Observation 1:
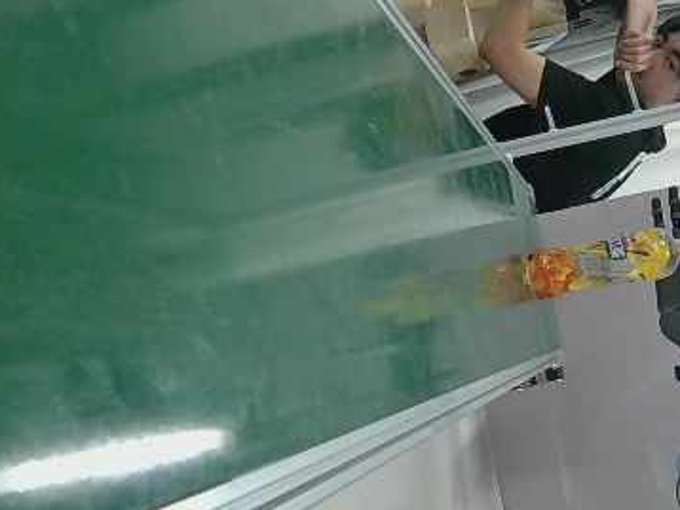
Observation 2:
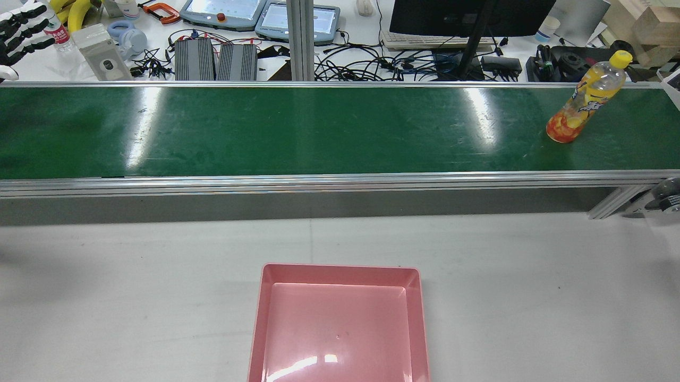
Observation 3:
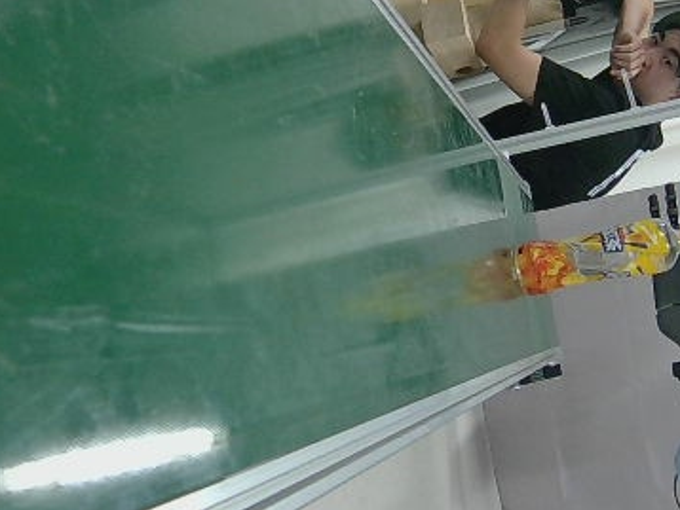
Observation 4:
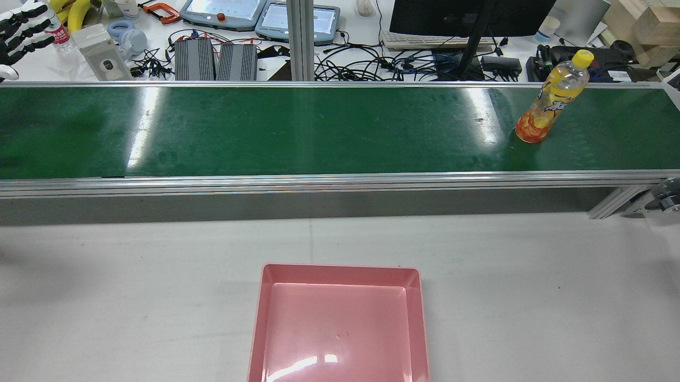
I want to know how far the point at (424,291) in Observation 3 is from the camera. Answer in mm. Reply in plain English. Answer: I'd estimate 548 mm.
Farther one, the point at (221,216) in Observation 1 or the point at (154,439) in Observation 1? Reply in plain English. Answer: The point at (221,216) in Observation 1, it's more distant.
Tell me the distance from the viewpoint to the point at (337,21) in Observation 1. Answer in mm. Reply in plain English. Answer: It's 448 mm away.
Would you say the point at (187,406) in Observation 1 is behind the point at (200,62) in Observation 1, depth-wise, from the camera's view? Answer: no
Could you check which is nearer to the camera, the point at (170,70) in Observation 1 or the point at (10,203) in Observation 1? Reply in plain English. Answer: The point at (10,203) in Observation 1 is closer.
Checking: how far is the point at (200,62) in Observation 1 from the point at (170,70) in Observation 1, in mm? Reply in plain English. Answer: I'd say 24 mm.
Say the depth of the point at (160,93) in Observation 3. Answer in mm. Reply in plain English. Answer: About 251 mm.
